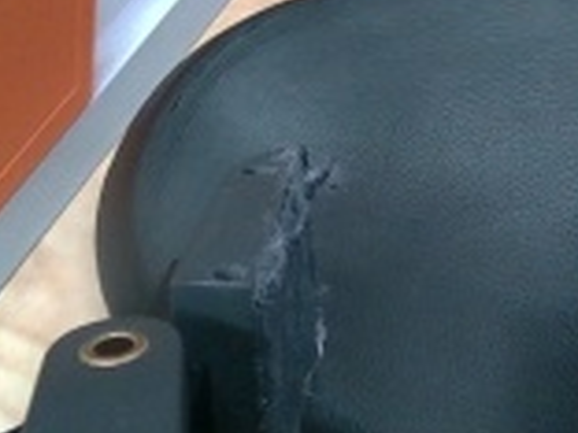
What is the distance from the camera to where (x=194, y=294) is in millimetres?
76

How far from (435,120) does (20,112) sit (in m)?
0.069

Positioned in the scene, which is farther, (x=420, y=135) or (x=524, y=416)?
(x=420, y=135)

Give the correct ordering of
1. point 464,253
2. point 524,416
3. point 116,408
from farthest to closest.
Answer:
point 464,253 > point 524,416 > point 116,408

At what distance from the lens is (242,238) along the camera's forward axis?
0.272ft

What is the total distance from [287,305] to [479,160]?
5.7 centimetres

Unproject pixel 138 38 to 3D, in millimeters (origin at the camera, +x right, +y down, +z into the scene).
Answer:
(-28, -34, 156)

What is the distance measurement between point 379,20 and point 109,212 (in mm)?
61

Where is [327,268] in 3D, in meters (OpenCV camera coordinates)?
(0.006, 0.008, 0.119)

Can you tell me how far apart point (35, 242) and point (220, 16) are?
59 mm

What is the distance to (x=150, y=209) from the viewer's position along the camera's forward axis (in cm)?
12.8

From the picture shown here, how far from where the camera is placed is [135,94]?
160 mm

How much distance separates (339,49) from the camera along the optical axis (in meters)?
0.150

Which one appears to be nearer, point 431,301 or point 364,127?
point 431,301

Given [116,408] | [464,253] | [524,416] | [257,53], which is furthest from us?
[257,53]

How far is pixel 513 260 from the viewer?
0.115 metres

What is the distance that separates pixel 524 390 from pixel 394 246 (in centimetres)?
3.1

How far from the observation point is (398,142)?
0.134m

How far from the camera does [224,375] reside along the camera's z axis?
0.077m

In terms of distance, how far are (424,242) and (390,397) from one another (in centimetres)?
3.0

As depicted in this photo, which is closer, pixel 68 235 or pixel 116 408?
pixel 116 408

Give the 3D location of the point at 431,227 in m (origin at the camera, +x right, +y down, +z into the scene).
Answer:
(0.022, 0.002, 0.122)

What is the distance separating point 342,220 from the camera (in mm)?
126
